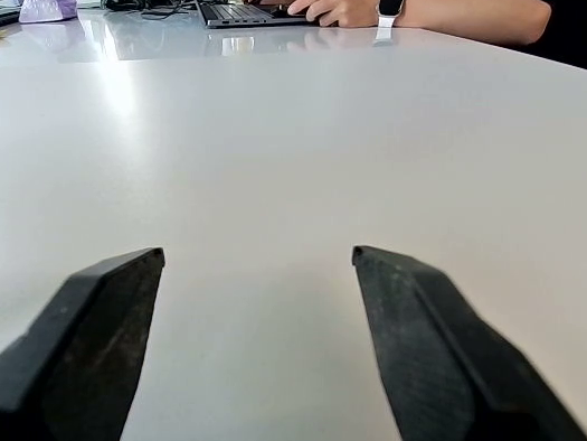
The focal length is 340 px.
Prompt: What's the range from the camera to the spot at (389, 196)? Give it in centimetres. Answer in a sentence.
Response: The camera is separated from the spot at (389, 196) by 17.6 centimetres.

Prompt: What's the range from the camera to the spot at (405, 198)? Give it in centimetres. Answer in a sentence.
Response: The camera is separated from the spot at (405, 198) by 17.4 centimetres.

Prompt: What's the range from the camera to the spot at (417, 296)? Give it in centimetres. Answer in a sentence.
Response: The camera is separated from the spot at (417, 296) by 6.8 centimetres.

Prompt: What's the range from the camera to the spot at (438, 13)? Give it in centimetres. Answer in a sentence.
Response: The camera is separated from the spot at (438, 13) by 53.8 centimetres.

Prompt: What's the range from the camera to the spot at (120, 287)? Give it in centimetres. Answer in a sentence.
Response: The camera is separated from the spot at (120, 287) by 7.0 centimetres.

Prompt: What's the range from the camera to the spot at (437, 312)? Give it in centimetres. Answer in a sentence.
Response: The camera is separated from the spot at (437, 312) by 6.4 centimetres.

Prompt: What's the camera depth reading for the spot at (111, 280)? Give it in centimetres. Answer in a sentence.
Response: The spot at (111, 280) lies at roughly 6.7 centimetres from the camera.

